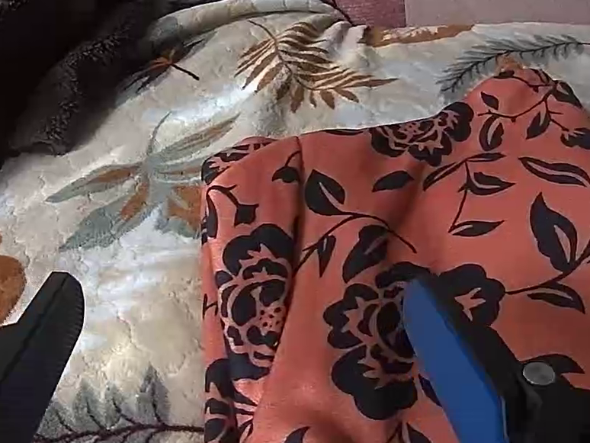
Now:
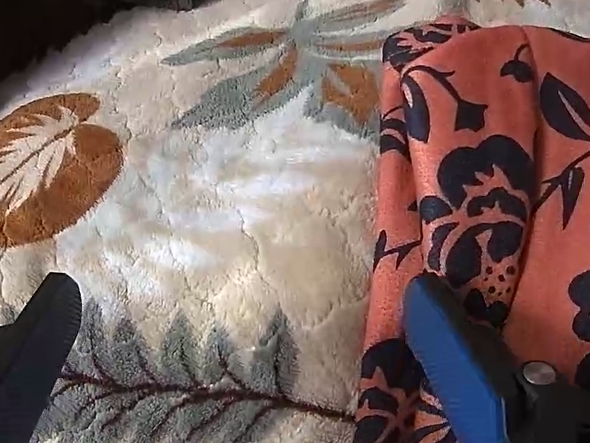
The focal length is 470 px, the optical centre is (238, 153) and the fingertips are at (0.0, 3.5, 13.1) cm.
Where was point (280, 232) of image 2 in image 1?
[144, 312]
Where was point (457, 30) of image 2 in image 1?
[254, 148]
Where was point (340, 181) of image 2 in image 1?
[181, 272]
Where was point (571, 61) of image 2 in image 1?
[336, 154]
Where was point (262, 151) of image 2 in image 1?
[127, 259]
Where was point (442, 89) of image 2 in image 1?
[226, 199]
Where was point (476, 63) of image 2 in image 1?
[253, 175]
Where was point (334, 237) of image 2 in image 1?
[179, 310]
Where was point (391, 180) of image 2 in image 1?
[207, 264]
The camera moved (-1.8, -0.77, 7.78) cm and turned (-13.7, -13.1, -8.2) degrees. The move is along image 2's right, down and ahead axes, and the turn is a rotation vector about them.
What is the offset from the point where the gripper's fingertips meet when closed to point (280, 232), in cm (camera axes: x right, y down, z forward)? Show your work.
Match in image 1: (144, 312)
Lens distortion: too large to triangulate
Depth ≈ 18.0 cm
Right of the camera = (x − centre x) × depth / focal length = (280 − 238) × 18.0 / 470 = 1.6 cm
Down from the camera = (y − centre y) × depth / focal length = (232 − 153) × 18.0 / 470 = 3.0 cm
Offset = (right, down, depth) − fingertips = (1.6, 3.0, 18.0) − (0.0, 3.5, 13.1) = (1.6, -0.5, 4.9) cm
Would the fingertips close on that exact spot? no
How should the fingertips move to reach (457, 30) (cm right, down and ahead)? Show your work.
Match in image 1: (254, 148)
Lens distortion: too large to triangulate
Depth ≈ 17.8 cm
Right of the camera ≈ 9.2 cm
Down from the camera ≈ -5.2 cm
Offset = (right, down, depth) − fingertips = (9.2, -5.2, 17.8) − (0.0, 3.5, 13.1) = (9.2, -8.7, 4.7) cm
Would the fingertips close on that exact spot? no
